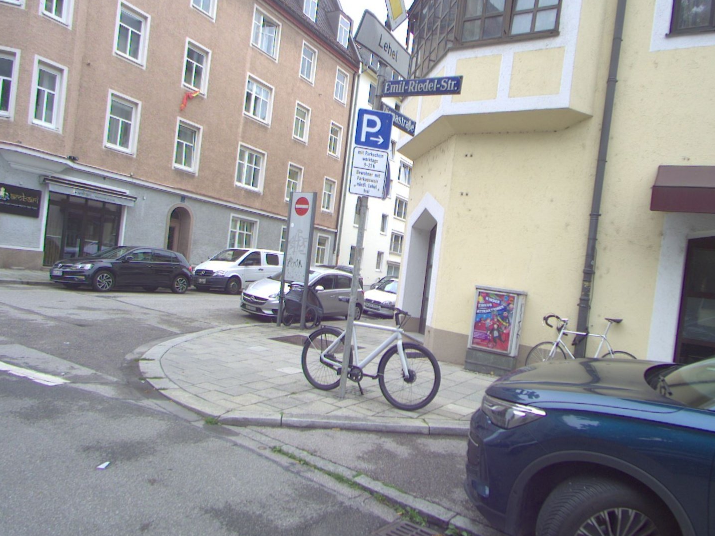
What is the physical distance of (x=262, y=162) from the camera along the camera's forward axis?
87.1 feet

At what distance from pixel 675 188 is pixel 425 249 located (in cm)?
529

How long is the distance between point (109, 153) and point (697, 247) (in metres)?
19.6

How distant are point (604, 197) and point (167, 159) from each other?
1900cm

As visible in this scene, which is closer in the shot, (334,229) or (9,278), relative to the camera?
(9,278)

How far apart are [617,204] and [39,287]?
48.2 feet

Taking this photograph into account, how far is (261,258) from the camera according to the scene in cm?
2060

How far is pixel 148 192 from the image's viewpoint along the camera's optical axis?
21.1 m

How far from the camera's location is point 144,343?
818 centimetres

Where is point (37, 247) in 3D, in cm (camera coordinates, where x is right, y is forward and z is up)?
(-1105, 1780, 66)

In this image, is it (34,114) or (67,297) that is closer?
(67,297)

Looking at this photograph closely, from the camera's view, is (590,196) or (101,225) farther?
(101,225)

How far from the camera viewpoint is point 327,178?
31.3 m

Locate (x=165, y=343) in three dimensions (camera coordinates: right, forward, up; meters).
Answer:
(-3.16, 8.31, -1.22)

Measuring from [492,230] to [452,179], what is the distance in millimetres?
1179

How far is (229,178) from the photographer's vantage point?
24667 millimetres

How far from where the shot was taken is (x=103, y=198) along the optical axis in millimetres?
19322

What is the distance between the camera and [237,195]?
25.2m

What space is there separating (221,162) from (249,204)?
263 centimetres

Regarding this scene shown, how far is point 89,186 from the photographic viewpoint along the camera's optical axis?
19224mm

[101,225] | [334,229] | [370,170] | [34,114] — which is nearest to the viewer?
[370,170]

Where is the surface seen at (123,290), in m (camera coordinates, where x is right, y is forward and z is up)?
(-7.53, 16.34, -0.72)

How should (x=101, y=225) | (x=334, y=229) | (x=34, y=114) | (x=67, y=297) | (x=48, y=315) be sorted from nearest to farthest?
(x=48, y=315) < (x=67, y=297) < (x=34, y=114) < (x=101, y=225) < (x=334, y=229)
